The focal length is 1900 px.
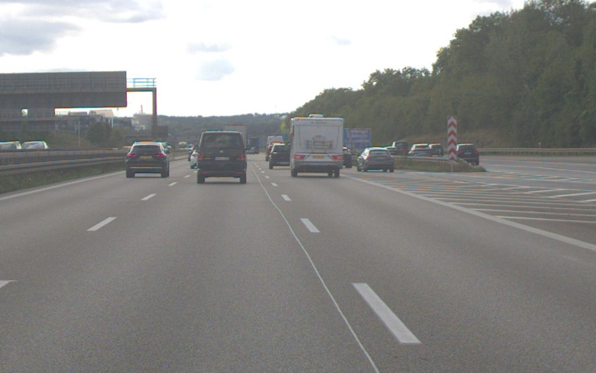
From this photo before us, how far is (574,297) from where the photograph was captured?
62.9 ft

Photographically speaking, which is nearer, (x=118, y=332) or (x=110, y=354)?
(x=110, y=354)

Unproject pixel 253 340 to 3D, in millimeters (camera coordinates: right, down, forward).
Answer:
(-336, 1164, 14524)

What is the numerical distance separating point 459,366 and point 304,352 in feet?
4.32

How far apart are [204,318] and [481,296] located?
12.6ft

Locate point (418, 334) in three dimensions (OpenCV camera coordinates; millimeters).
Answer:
(955, 1163, 15068)

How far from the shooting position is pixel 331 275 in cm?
2178

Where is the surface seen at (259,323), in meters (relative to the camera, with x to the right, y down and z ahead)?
(-0.32, 1.14, 15.98)

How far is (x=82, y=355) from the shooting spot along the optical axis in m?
13.5

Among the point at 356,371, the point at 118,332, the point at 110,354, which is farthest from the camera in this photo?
the point at 118,332

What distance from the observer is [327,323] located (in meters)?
16.0

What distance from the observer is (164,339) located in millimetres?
14690

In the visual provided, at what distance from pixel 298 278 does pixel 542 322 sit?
17.0 ft

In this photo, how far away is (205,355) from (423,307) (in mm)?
4465

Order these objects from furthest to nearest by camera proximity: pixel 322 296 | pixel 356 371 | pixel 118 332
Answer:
pixel 322 296 > pixel 118 332 > pixel 356 371

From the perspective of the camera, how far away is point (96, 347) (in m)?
14.0

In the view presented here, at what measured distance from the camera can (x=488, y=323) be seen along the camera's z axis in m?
16.2

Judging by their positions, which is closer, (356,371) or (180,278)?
(356,371)

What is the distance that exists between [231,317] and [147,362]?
3546mm

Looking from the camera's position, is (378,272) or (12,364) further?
(378,272)

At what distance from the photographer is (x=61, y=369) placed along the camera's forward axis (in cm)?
1261

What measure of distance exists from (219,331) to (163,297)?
341 cm

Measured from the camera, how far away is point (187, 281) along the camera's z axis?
20.4 metres
